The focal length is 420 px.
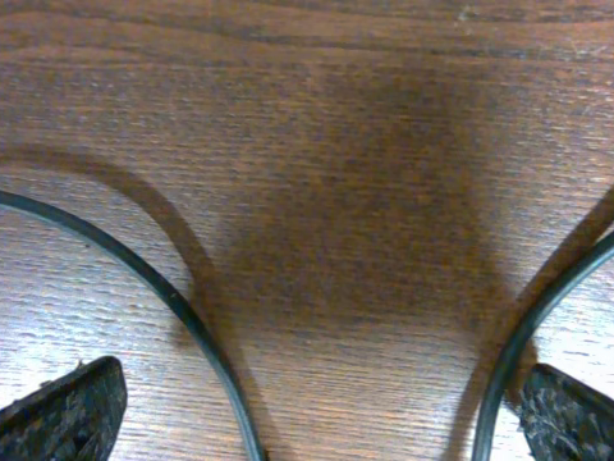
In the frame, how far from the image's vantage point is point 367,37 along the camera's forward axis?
85 mm

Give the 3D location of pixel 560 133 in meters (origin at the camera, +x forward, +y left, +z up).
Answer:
(0.083, -0.052, 0.020)

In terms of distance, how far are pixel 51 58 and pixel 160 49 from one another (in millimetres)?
26

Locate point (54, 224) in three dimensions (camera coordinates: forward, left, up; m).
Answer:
(0.104, 0.062, 0.001)

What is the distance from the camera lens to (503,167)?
0.086 metres

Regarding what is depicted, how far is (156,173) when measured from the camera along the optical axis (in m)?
0.099

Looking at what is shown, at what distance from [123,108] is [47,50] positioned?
0.021m

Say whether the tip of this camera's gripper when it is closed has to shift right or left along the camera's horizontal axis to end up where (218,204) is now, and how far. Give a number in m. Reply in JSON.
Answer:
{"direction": "left", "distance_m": 0.025}

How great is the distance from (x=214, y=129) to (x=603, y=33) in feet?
0.268

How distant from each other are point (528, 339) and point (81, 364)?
115mm

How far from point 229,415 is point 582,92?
0.112 meters

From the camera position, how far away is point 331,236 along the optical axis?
9.5 centimetres

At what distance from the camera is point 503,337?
94 millimetres

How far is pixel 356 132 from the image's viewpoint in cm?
8.9

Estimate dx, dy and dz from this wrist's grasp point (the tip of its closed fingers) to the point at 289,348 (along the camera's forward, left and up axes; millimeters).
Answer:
(9, 9, 5)

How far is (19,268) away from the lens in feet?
0.362

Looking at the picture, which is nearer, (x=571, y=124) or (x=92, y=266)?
(x=571, y=124)

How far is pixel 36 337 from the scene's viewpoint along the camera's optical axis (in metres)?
0.115

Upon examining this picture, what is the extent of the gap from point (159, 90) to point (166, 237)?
0.111ft

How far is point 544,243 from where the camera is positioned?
0.088 metres

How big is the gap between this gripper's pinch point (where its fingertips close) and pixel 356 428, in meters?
0.021

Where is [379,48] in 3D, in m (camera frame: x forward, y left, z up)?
(0.085, -0.015, 0.038)

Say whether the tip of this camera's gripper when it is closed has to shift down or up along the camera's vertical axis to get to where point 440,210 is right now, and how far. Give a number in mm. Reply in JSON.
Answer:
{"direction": "up", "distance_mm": 39}

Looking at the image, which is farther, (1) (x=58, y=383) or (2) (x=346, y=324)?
(2) (x=346, y=324)
